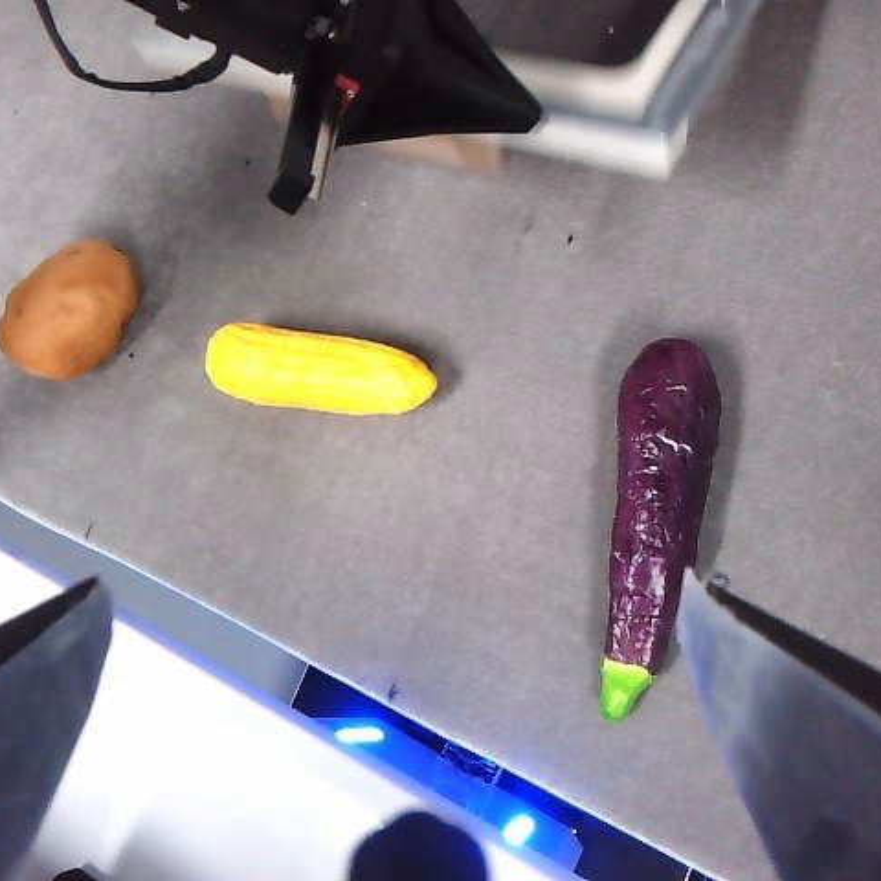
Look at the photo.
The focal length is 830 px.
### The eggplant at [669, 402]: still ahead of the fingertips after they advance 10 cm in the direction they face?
Yes

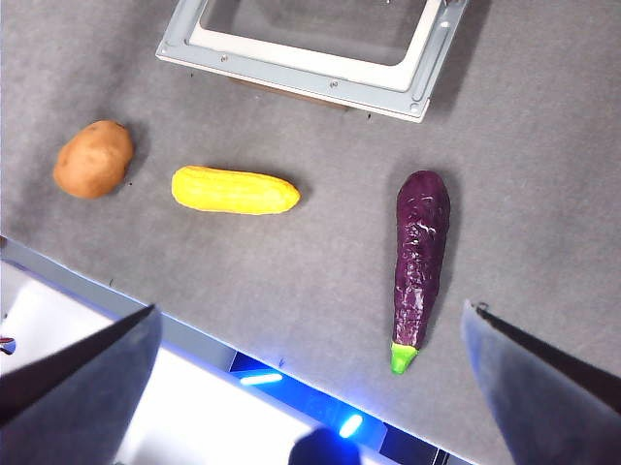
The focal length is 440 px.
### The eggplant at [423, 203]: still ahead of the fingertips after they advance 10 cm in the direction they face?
Yes

